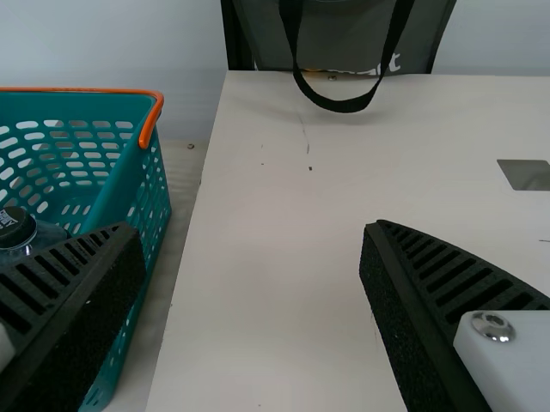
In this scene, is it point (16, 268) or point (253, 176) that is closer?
point (16, 268)

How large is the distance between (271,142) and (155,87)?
1.527ft

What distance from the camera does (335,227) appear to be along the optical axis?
1.139 ft

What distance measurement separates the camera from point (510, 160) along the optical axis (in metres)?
0.408

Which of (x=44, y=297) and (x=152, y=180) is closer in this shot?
(x=44, y=297)

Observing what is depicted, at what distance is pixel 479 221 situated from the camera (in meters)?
0.350

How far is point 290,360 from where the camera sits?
0.869 feet

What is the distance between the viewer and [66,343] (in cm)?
7.2

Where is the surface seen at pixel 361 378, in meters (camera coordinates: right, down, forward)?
(0.066, 0.137, 0.256)

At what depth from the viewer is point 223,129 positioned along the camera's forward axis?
450 millimetres

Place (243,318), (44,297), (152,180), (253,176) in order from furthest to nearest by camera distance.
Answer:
(152,180)
(253,176)
(243,318)
(44,297)

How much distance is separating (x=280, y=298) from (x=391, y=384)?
109mm

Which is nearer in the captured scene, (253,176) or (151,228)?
(253,176)

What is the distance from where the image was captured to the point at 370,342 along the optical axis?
0.895ft

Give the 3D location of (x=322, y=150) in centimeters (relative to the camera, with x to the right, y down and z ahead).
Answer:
(6.0, -6.3, 42.1)

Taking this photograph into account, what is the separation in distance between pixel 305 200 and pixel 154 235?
22.3cm

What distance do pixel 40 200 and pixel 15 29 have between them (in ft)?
1.365

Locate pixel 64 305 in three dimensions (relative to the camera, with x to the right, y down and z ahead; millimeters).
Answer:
(-49, 24, 78)

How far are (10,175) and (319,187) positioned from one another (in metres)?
0.433

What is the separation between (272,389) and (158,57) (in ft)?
2.255

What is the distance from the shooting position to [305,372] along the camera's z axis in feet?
0.849

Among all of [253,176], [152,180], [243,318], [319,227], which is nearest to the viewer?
[243,318]

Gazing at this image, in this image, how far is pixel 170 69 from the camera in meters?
0.730
